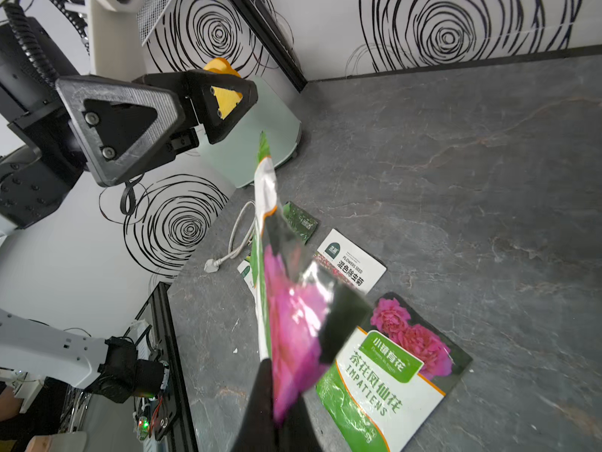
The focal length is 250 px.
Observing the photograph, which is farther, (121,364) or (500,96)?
(121,364)

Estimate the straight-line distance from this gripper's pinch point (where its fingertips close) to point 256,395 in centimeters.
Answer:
2.2

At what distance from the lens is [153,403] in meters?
0.492

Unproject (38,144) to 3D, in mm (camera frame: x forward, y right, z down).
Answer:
(207, -242, -70)

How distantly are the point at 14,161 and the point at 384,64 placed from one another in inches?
24.58

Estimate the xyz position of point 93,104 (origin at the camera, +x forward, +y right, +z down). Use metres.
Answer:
(0.148, -0.133, -0.073)

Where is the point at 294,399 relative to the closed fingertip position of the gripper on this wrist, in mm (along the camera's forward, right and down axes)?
(-28, 7, -8)

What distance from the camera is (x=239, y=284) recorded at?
1.686ft

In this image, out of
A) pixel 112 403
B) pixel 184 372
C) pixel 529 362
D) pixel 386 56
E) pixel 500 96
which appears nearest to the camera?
pixel 529 362

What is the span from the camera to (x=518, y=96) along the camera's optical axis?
0.345m

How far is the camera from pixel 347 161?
19.03 inches

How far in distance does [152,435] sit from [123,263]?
1.396 feet

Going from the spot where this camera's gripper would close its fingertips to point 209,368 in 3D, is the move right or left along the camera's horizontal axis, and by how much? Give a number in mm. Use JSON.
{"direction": "left", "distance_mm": 164}

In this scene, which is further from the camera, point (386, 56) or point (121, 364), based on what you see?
point (386, 56)

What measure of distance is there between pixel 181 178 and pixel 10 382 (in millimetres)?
1200

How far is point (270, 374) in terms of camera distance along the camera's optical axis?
0.080 metres

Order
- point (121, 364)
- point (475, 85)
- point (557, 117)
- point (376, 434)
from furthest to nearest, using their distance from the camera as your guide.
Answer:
point (121, 364)
point (475, 85)
point (557, 117)
point (376, 434)

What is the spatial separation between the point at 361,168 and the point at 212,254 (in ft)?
1.372

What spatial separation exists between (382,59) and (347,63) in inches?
4.02

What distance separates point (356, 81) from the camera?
58.2cm

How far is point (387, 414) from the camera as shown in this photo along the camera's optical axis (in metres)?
0.272

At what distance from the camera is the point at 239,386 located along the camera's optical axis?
0.400 meters

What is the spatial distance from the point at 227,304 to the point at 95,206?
0.439 meters

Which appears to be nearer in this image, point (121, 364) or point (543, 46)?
point (543, 46)

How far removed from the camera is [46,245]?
57.3 cm

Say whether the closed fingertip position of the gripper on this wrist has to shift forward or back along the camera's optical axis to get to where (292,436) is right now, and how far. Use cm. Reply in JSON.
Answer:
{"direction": "back", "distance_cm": 3.5}

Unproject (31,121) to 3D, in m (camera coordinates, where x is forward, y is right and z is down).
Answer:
(0.199, -0.239, -0.086)
